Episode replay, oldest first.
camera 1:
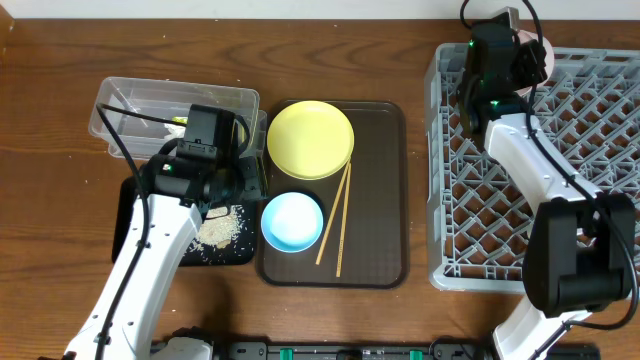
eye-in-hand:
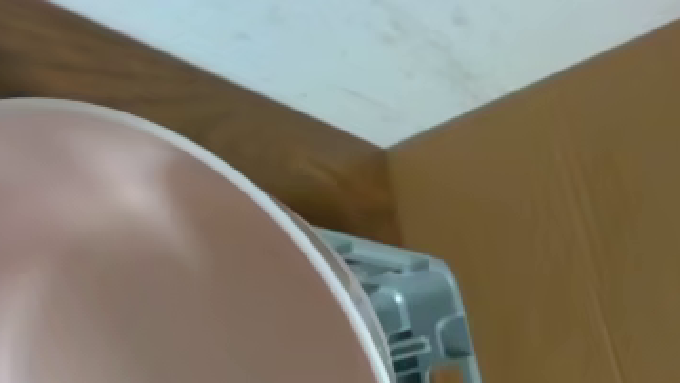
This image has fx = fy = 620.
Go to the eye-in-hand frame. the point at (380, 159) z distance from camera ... 652 mm
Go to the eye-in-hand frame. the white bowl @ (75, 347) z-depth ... 145 mm
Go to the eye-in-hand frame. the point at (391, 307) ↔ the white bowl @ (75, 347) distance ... 322 mm
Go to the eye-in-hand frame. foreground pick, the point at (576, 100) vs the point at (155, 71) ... the point at (155, 71)
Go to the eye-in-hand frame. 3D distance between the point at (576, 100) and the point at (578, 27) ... 72 mm
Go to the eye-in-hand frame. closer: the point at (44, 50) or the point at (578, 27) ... the point at (44, 50)
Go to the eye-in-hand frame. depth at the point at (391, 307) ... 447 mm
